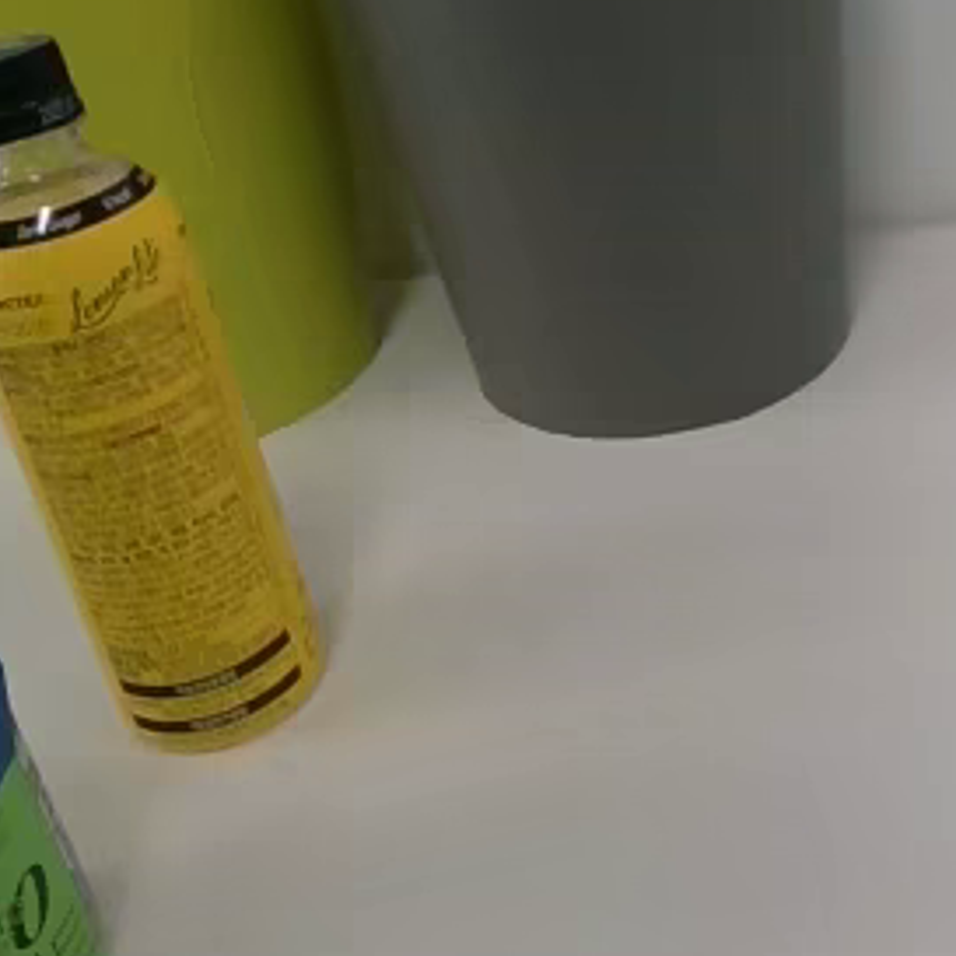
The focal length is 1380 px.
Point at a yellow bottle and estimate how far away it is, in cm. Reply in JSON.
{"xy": [85, 306], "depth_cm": 34.5}
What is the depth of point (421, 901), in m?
0.337
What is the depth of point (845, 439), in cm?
48.7
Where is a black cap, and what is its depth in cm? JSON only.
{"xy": [5, 89], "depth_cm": 34.1}
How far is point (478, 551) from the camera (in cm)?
46.9
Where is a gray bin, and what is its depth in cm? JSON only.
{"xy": [611, 64], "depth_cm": 44.7}
